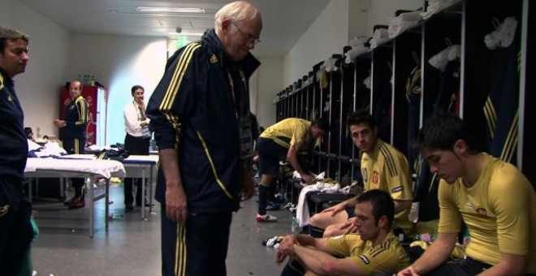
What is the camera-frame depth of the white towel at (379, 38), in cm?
326.6
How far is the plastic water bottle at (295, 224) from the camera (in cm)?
450.0
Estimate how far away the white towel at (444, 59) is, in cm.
262.3
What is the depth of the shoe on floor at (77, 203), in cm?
552.0
